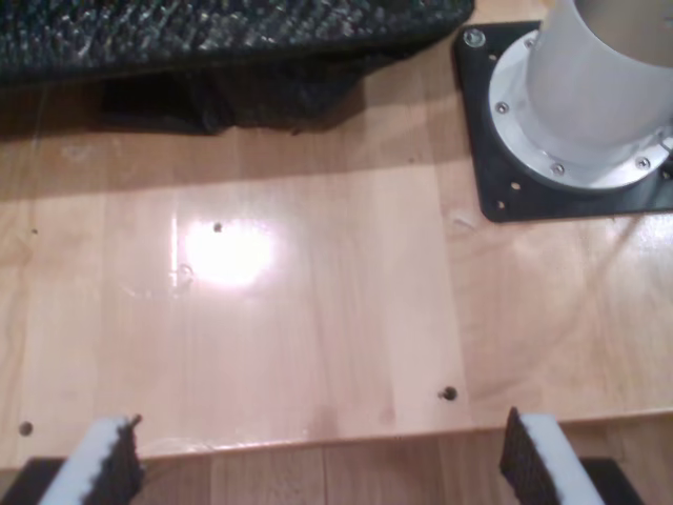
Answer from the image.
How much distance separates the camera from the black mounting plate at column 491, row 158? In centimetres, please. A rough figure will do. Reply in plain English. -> The range from the camera to the black mounting plate at column 491, row 158 is 41 centimeters.
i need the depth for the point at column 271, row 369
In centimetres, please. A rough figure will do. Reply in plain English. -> The image puts the point at column 271, row 369 at a depth of 38 centimeters.
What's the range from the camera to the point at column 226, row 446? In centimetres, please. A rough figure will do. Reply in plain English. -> The camera sees the point at column 226, row 446 at a depth of 36 centimeters.
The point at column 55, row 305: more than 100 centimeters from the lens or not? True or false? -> false
